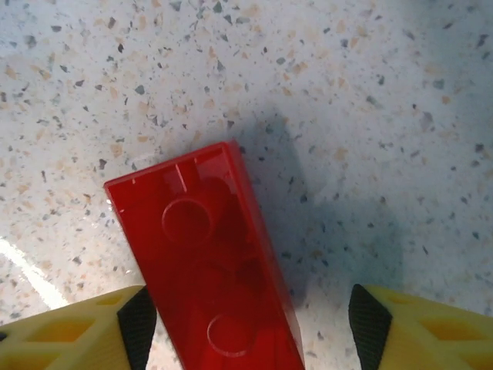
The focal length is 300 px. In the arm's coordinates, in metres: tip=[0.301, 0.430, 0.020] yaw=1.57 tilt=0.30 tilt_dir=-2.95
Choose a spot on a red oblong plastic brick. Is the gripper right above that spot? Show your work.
Red oblong plastic brick: at (204, 263)
Spot straight below the gripper: (252, 300)
Offset right in the image ≈ -0.011 m
Offset up in the image ≈ 0.020 m
Image right, in the arm's axes = (cos(yaw), sin(yaw)) = (cos(1.57), sin(1.57)) = (0.001, 1.000)
Image up, in the arm's axes = (-sin(yaw), cos(yaw)) = (-1.000, 0.001)
Move = offset right × image right + offset up × image up = -0.011 × (0.001, 1.000) + 0.020 × (-1.000, 0.001) = (-0.020, -0.011) m
New position = tip + move = (0.301, 0.430) + (-0.020, -0.011) = (0.281, 0.419) m
Length of the move = √((-0.020)² + (-0.011)²) = 0.023 m
Lined up (within 0.02 m)? 0.023 ≥ 0.02, so no
